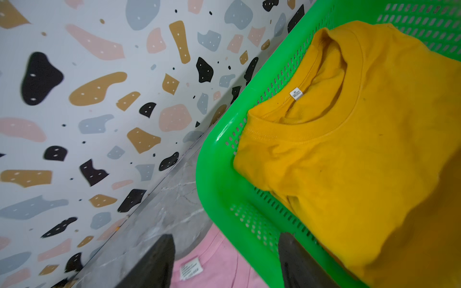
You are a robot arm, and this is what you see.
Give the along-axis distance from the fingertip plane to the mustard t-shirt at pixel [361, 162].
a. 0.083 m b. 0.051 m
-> a
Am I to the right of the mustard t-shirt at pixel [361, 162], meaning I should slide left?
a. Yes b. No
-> b
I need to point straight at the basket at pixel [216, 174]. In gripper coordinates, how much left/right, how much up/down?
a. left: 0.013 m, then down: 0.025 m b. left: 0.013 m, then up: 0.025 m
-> a
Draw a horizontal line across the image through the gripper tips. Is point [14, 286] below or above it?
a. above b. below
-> b
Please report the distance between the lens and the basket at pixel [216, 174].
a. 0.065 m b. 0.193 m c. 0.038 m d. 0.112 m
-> b
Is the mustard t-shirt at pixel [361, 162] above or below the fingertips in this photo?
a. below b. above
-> b
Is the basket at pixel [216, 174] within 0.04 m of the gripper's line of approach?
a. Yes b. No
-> a
